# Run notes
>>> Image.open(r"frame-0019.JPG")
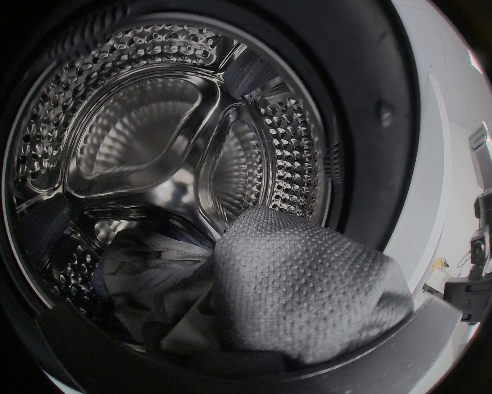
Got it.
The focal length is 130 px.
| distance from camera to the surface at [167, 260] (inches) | 6 |
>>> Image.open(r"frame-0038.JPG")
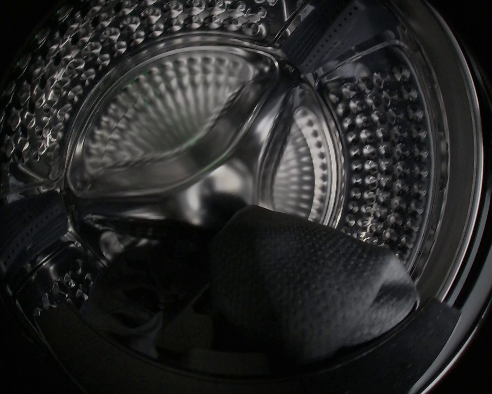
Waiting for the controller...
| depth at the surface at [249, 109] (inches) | 6 |
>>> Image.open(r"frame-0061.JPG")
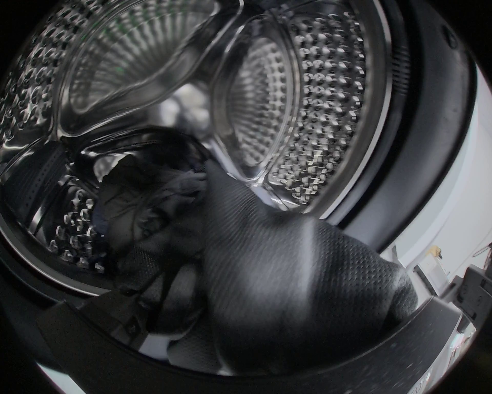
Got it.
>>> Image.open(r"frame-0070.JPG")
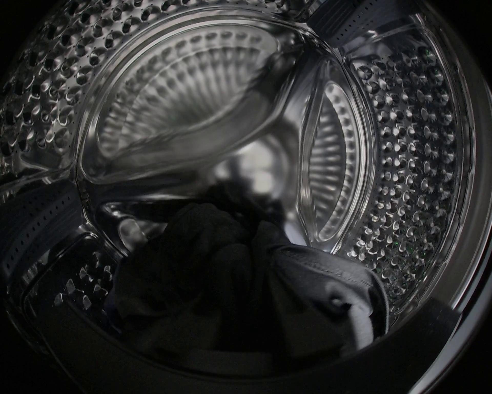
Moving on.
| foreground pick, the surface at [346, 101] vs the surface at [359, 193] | surface at [346, 101] |
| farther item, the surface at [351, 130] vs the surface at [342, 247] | surface at [342, 247] |
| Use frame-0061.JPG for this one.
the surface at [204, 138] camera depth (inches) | 9 |
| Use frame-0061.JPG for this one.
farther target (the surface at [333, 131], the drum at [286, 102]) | drum at [286, 102] |
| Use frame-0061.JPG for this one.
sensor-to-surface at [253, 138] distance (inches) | 12 |
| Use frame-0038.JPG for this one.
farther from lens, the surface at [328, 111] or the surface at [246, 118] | surface at [328, 111] |
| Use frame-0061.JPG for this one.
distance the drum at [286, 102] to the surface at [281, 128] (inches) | 3 |
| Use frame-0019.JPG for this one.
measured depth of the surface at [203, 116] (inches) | 9 |
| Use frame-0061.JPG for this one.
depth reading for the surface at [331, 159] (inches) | 9 |
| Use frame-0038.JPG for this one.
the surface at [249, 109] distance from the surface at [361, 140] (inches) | 8 |
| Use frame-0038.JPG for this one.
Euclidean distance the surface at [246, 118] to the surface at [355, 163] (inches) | 8 |
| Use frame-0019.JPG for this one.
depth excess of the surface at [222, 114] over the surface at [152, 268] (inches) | 5 |
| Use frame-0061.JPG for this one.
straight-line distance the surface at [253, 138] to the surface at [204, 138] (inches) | 5 |
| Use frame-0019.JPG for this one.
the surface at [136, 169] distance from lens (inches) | 8 |
